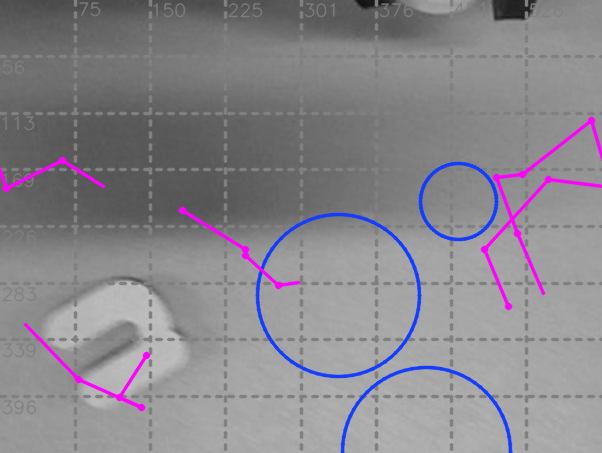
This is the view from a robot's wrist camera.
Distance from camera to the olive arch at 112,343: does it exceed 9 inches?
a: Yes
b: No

b

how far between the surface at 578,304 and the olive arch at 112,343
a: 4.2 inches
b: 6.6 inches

a

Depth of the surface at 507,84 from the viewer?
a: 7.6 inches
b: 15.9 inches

a

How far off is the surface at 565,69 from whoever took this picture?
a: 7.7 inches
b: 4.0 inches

a

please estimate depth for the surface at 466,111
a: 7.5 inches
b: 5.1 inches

a

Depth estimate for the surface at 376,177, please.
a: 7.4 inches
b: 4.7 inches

a

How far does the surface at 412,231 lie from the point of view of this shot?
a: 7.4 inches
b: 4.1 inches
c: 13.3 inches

a

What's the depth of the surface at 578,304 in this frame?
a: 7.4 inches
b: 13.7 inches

a

